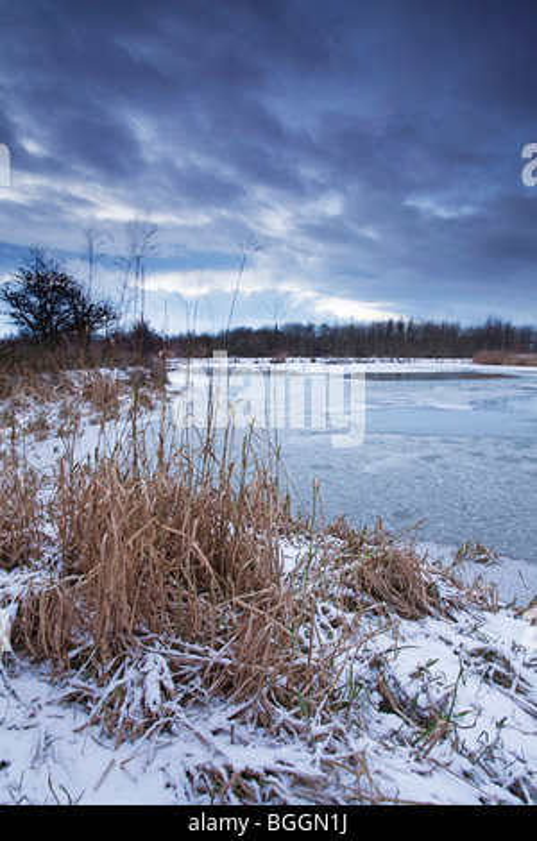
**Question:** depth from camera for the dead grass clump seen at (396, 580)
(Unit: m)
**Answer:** 2.49 meters

